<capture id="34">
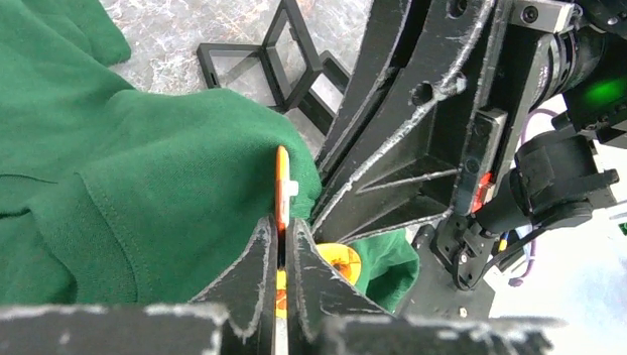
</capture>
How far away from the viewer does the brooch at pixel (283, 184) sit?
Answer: The camera is 13.9 cm from the brooch at pixel (283, 184).
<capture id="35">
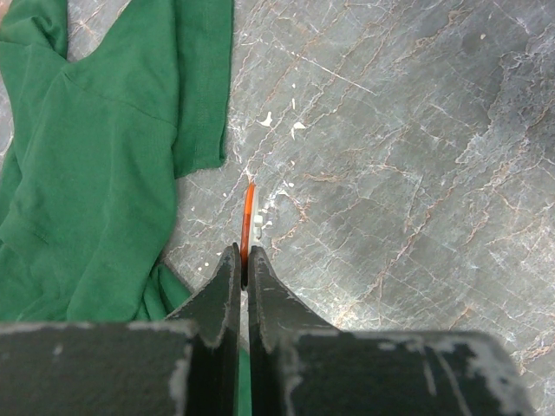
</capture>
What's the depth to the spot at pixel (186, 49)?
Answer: That's 30.0 cm.
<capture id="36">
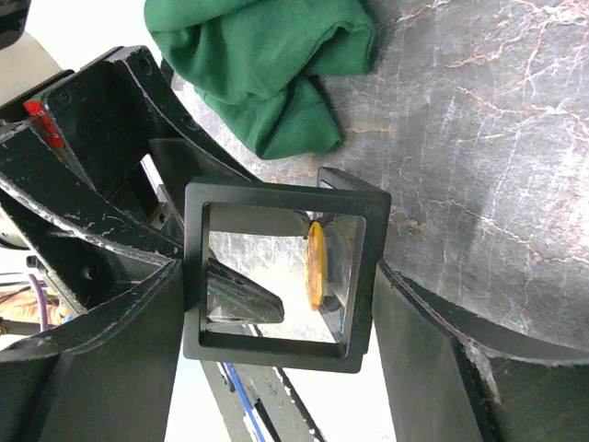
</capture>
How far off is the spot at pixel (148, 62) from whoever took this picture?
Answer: Roughly 18.8 cm.
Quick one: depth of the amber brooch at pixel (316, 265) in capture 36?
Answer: That's 16.1 cm.
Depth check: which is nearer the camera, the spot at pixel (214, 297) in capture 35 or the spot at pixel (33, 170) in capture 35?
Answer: Going with the spot at pixel (214, 297) in capture 35.
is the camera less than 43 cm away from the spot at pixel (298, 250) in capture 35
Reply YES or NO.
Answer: YES
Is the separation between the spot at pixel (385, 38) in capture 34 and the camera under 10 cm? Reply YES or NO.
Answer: NO
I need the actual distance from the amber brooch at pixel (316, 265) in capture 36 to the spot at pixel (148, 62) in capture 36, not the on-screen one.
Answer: approx 12.5 cm
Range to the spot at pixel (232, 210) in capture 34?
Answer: That's 16.4 cm.
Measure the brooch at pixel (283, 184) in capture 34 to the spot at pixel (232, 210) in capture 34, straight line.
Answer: That's roughly 3.4 cm.
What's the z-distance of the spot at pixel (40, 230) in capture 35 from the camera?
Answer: 31.0 cm from the camera.
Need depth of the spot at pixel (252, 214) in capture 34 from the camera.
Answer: The camera is 16.5 cm from the spot at pixel (252, 214) in capture 34.
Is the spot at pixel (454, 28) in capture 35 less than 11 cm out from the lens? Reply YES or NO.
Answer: NO
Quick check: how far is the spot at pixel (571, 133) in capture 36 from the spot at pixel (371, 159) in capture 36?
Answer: Roughly 8.7 cm.
